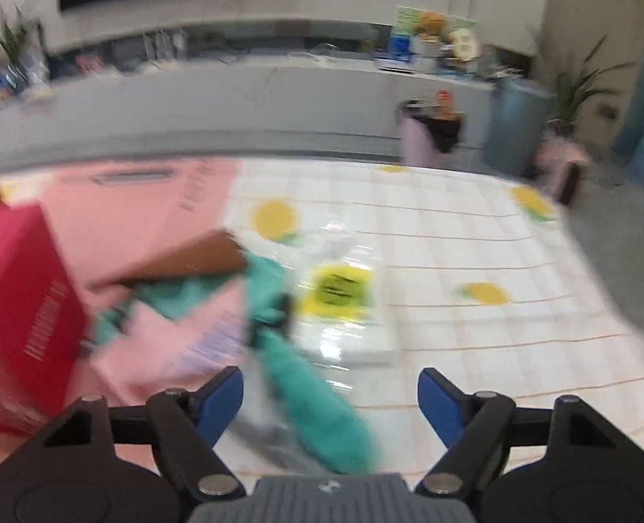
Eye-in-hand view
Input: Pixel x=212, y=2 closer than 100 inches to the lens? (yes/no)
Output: yes
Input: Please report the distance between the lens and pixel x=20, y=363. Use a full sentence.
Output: As far as I can tell, pixel x=20, y=363 is 6.4 inches from the camera.
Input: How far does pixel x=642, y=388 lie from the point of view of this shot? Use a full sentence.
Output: The estimated depth of pixel x=642, y=388 from the camera is 8.9 inches.
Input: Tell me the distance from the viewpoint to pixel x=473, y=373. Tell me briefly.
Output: Looking through the camera, pixel x=473, y=373 is about 9.8 inches away.
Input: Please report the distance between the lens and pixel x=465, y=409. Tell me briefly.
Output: Pixel x=465, y=409 sits 3.9 inches from the camera.
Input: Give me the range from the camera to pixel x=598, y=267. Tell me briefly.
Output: The z-distance from the camera to pixel x=598, y=267 is 39.2 inches.
